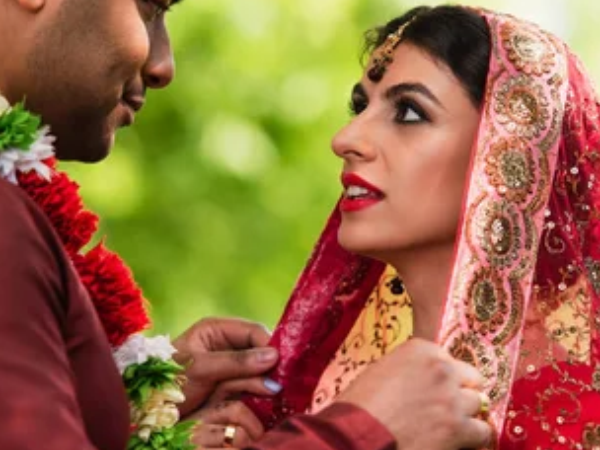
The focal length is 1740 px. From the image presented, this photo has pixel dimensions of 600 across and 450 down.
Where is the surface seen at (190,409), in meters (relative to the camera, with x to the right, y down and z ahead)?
(-0.25, 0.42, 3.96)

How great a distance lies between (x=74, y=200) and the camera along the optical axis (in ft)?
10.2

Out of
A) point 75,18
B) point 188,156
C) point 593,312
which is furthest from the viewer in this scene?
point 188,156

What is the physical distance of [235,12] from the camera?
9377 millimetres

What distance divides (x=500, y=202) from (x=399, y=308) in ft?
2.35

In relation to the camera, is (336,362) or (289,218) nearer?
(336,362)

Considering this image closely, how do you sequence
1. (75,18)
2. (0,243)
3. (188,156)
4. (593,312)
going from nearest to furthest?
(0,243), (75,18), (593,312), (188,156)

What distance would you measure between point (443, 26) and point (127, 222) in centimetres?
607

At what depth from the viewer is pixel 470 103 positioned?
13.1 ft

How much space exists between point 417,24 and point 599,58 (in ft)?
35.9

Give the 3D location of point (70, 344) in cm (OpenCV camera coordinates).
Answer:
(-35, 18, 263)

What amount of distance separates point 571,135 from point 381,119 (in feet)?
1.57

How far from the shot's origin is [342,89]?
9973 millimetres

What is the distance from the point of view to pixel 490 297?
3575 mm

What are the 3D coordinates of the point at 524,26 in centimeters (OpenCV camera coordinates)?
(51, -45, 400)

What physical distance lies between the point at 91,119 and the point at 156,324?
744 centimetres

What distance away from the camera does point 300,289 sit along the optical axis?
4.35 meters

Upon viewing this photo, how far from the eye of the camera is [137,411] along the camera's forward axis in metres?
3.21

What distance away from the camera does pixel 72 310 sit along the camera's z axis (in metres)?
2.62

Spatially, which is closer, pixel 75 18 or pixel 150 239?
pixel 75 18

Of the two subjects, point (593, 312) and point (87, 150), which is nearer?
point (87, 150)

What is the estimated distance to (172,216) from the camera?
1000cm

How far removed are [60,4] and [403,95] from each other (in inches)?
53.0
